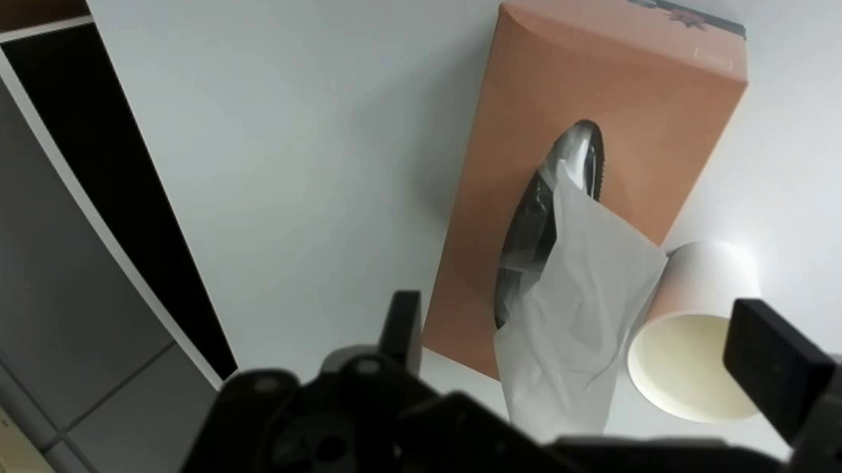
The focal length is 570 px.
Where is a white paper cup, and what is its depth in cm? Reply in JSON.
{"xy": [679, 374], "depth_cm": 38.4}
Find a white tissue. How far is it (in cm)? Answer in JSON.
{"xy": [576, 308], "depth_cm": 26.6}
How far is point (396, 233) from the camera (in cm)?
52.1
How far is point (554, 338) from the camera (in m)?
0.288
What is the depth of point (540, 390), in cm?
29.1
